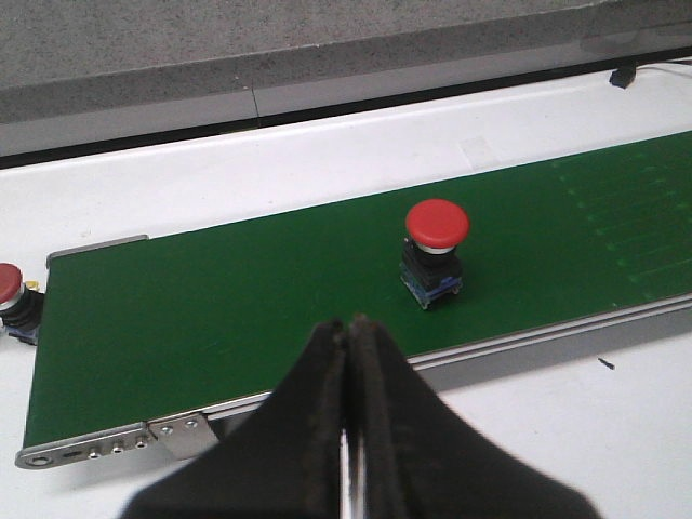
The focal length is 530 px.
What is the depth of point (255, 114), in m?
0.595
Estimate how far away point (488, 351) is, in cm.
35.9
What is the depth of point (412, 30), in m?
0.537
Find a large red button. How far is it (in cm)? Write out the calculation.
Position in the image: (438, 224)
Edge pixels: (406, 223), (469, 223)
Size in the image = 469 - 406 = 63 px
Real size: about 3.8 cm
Depth = focal length * real size / size in the image = 530 * 3.8 / 63 = 32.0 cm
